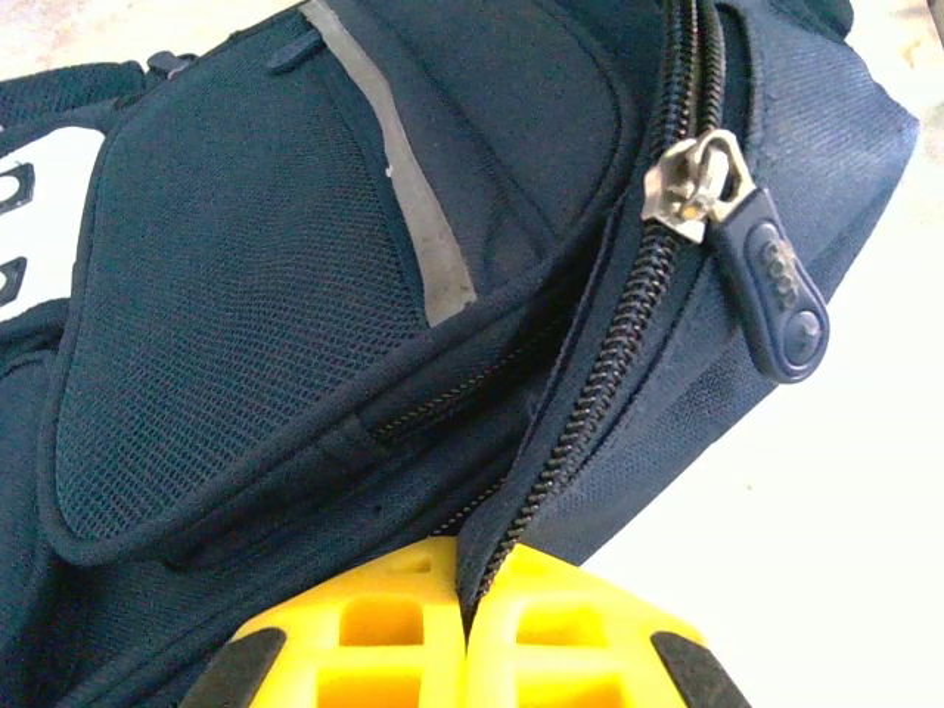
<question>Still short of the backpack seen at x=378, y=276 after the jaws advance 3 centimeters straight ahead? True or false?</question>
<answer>True</answer>
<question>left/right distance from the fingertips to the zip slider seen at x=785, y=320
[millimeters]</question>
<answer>Just about 44 millimeters right.</answer>
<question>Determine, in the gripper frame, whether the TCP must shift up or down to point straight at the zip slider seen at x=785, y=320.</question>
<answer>Shift up.</answer>
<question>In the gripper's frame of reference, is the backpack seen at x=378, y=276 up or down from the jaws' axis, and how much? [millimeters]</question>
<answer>Move the gripper 36 millimeters up.</answer>
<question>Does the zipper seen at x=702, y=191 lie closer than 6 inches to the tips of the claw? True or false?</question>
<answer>True</answer>
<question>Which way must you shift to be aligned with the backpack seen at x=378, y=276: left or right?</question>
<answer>Left, I think.</answer>
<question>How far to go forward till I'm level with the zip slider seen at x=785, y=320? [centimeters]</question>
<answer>Still 0.6 centimeters.</answer>
